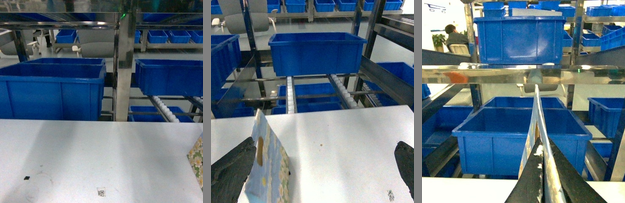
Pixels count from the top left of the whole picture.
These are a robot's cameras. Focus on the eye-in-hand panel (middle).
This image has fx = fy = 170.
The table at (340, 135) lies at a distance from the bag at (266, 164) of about 229 mm.
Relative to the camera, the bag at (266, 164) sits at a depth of 232 mm.
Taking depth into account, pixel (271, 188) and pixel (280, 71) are 678 mm apart.
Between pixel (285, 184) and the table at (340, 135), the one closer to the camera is pixel (285, 184).
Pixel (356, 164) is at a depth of 357 mm.
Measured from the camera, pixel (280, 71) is 847 mm away.
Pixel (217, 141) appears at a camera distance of 403 mm.
